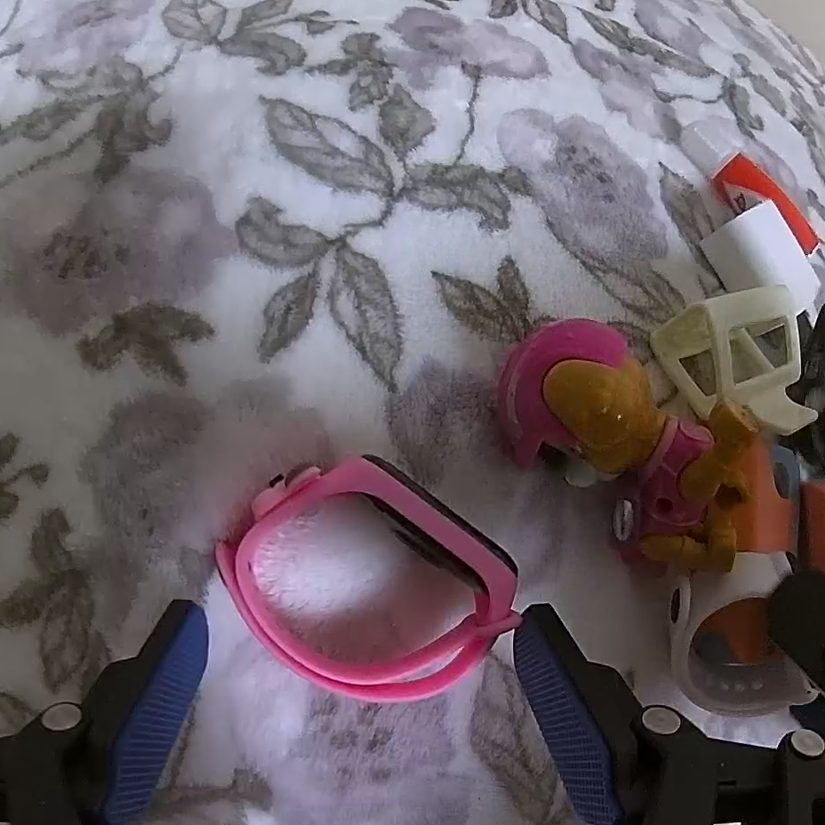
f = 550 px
Is the pink wristband watch near [426, 525]'s width under 6 inches?
Answer:
Yep.
Estimate the true distance between the pink wristband watch near [426, 525] and the flowered bedspread near [159, 176]. No need to be exact.
Answer:
5 inches or so.
distance camera the flowered bedspread near [159, 176]
No need to be exact.
Answer:
Close to 6 inches.
